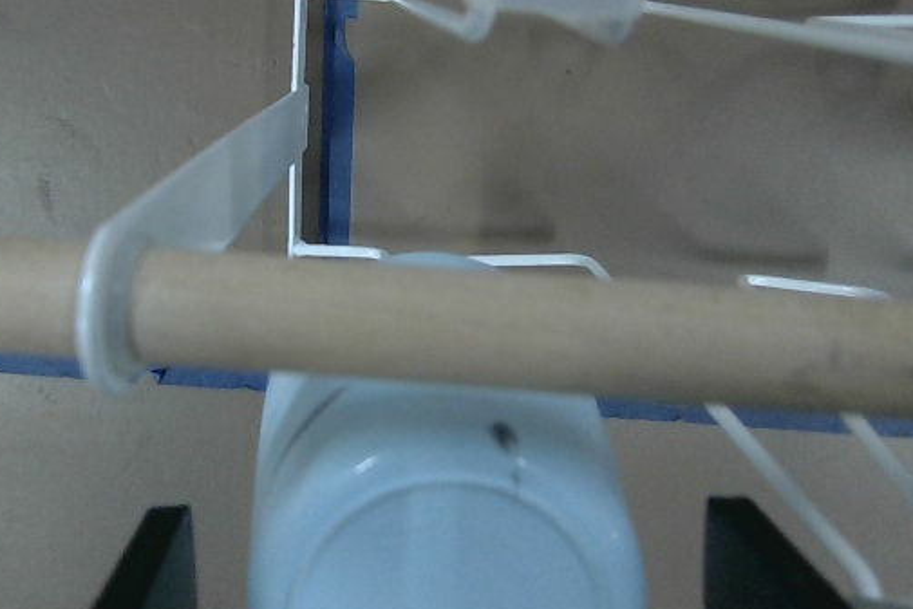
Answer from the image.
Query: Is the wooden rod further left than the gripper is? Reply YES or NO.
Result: YES
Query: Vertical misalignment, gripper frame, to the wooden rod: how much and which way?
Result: up: 55 mm
